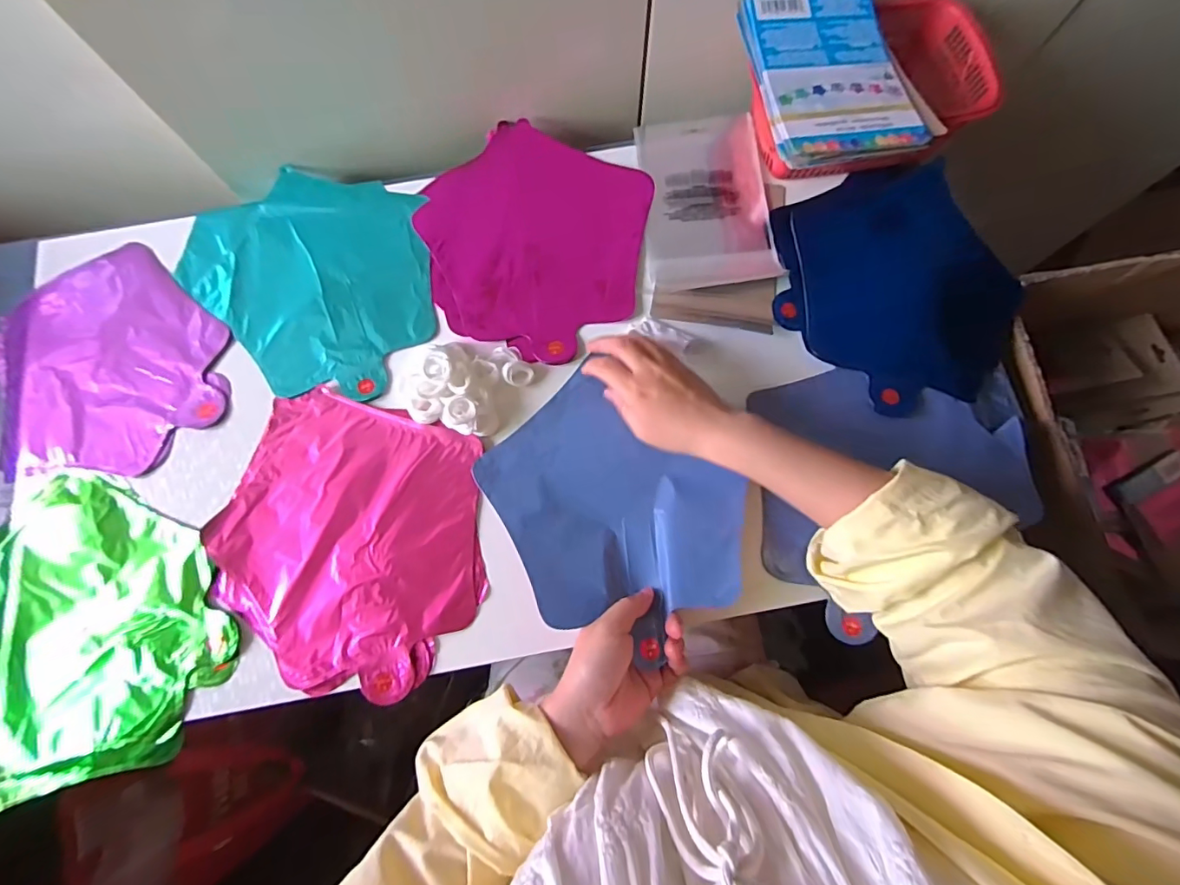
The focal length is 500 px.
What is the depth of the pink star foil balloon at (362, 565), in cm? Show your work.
Edges: (320, 387), (320, 695)
Real size ≈ 26.5 cm
Size in the image = 695 - 387 = 308 px
Distance from the camera = focal length * real size / size in the image = 500 * 26.5 / 308 = 43.0 cm
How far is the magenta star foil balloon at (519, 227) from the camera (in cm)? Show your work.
Edges: (525, 119), (525, 360)
Real size ≈ 23.7 cm
Size in the image = 360 - 119 = 241 px
Distance from the camera = focal length * real size / size in the image = 500 * 23.7 / 241 = 49.2 cm
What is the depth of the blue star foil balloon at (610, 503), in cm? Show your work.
Edges: (552, 397), (733, 603)
Real size ≈ 23.2 cm
Size in the image = sqrt((733 - 552)^2 + (603 - 397)^2) = 274 px
Distance from the camera = focal length * real size / size in the image = 500 * 23.2 / 274 = 42.3 cm
